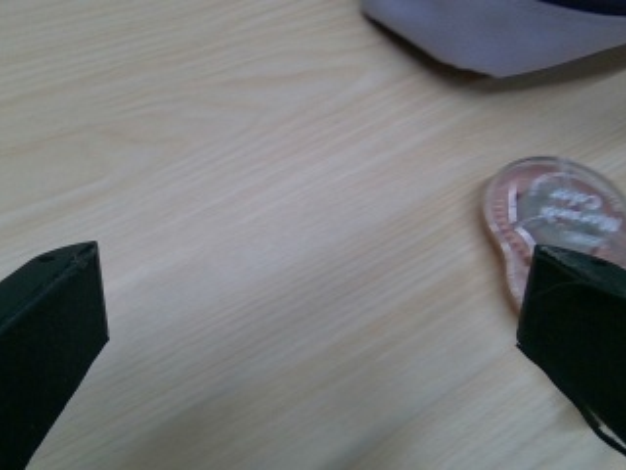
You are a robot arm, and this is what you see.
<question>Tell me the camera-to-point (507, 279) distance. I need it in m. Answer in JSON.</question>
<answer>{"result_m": 0.147}</answer>
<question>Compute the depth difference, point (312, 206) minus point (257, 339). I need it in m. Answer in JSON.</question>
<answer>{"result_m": 0.028}</answer>
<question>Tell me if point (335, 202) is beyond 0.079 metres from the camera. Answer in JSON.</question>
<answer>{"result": true}</answer>
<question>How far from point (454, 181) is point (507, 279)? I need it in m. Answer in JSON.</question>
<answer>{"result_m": 0.046}</answer>
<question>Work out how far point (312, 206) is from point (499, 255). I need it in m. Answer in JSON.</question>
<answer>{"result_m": 0.070}</answer>
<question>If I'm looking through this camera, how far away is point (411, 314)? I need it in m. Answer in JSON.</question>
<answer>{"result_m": 0.143}</answer>
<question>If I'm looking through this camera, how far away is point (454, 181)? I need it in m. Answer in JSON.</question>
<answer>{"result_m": 0.175}</answer>
